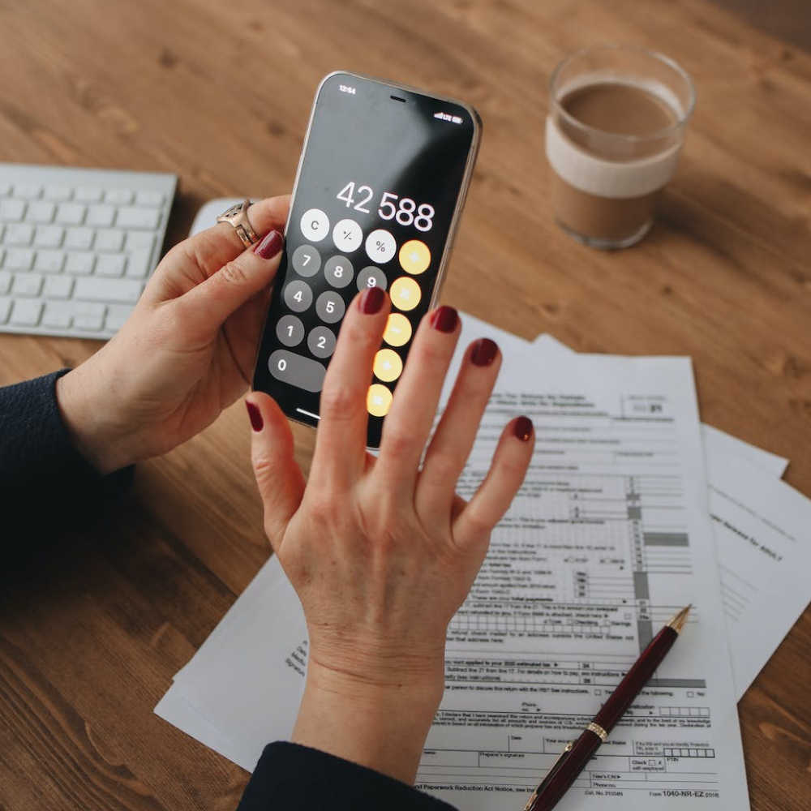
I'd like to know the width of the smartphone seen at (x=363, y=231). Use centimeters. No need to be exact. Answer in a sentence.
Edge to edge, the smartphone seen at (x=363, y=231) spans 7 cm.

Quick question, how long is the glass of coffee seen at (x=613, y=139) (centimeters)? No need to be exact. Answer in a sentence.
Physically, the glass of coffee seen at (x=613, y=139) is about 10 cm in length.

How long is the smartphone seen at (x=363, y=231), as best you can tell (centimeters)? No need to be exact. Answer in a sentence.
The actual length of the smartphone seen at (x=363, y=231) is close to 14 cm.

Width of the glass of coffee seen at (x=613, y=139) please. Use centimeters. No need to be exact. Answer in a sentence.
To fit around the glass of coffee seen at (x=613, y=139), the fingers should spread 6 cm.

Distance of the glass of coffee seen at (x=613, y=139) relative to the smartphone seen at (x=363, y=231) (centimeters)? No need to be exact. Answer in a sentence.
The 3D distance between the smartphone seen at (x=363, y=231) and the glass of coffee seen at (x=613, y=139) comes to 13 cm.

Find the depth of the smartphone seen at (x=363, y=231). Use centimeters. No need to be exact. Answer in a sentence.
The camera is separated from the smartphone seen at (x=363, y=231) by 50 cm.

